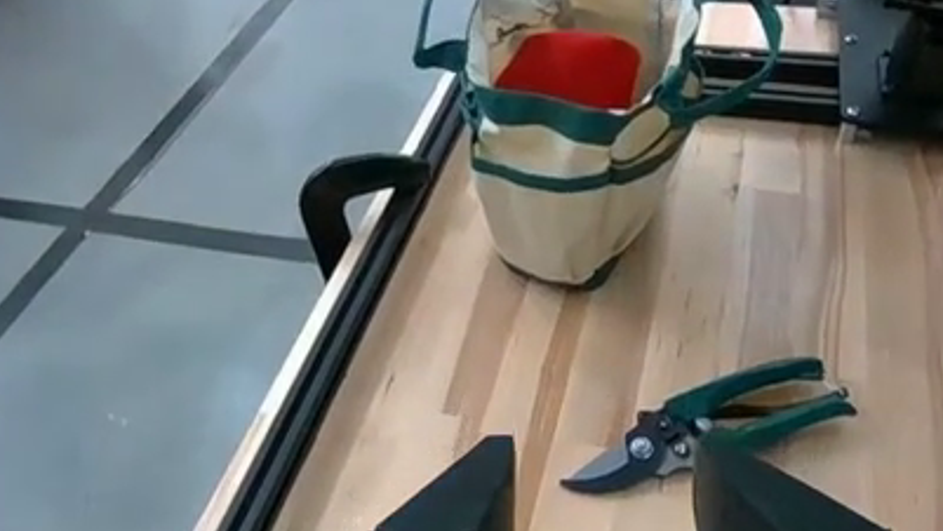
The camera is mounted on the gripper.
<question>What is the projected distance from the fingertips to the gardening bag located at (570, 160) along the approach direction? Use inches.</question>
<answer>About 13.5 in.</answer>
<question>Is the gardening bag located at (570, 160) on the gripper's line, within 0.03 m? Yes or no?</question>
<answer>yes</answer>
